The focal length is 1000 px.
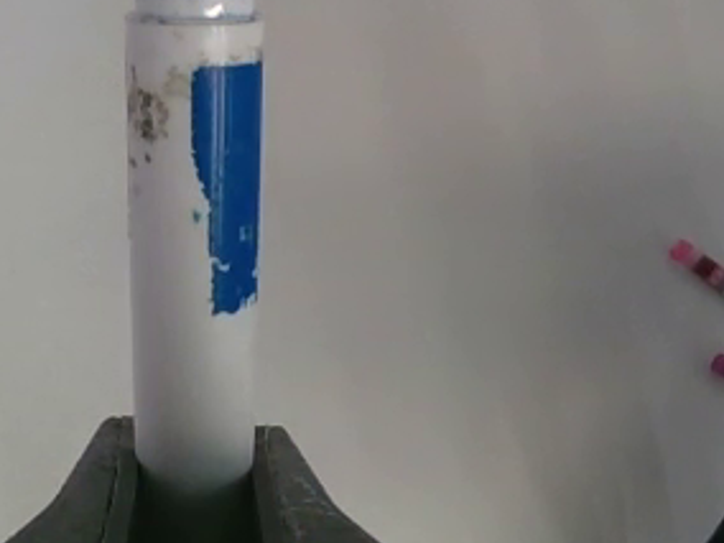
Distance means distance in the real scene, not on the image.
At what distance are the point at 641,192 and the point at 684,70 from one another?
0.074 meters

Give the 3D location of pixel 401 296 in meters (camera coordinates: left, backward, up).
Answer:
(-0.015, -0.434, -0.011)

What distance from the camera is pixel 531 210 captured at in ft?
1.534

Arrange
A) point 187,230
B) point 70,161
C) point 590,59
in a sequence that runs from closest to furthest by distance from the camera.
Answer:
point 187,230
point 70,161
point 590,59

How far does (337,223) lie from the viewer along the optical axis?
0.436 metres

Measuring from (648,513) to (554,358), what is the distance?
2.98 inches

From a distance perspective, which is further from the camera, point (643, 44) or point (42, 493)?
point (643, 44)

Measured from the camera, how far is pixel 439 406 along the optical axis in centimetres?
42.4

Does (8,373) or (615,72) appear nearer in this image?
(8,373)

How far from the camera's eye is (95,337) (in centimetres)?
38.8

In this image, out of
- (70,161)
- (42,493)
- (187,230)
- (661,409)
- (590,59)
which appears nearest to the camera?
(187,230)

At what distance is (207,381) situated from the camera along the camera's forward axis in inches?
4.45

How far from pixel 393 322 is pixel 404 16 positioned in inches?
5.91

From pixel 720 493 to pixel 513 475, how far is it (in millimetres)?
95

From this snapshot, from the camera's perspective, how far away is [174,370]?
11.2 cm

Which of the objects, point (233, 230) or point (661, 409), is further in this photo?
point (661, 409)

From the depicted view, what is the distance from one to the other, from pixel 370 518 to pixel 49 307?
155 mm

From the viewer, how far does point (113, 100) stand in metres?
0.422

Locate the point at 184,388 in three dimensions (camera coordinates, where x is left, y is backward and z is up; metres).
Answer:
(0.021, -0.113, -0.014)

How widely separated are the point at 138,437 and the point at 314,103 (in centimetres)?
34.7

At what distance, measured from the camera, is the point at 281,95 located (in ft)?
1.469

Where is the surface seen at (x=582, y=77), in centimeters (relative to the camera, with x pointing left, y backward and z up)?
(-10.2, -49.9, 9.2)

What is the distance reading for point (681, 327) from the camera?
0.471 metres
